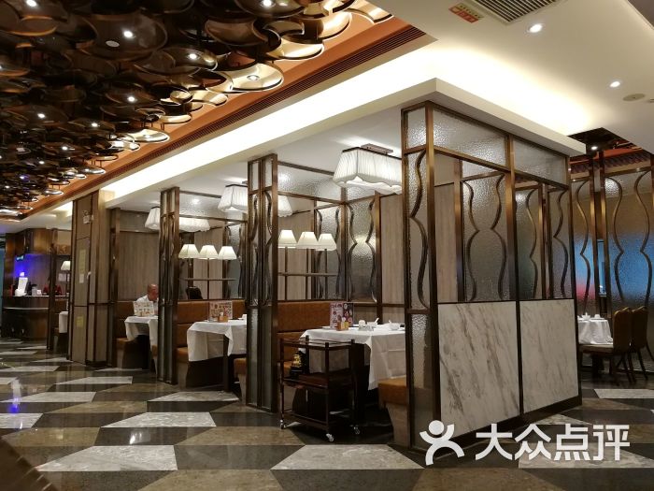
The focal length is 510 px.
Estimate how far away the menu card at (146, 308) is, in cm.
781.2
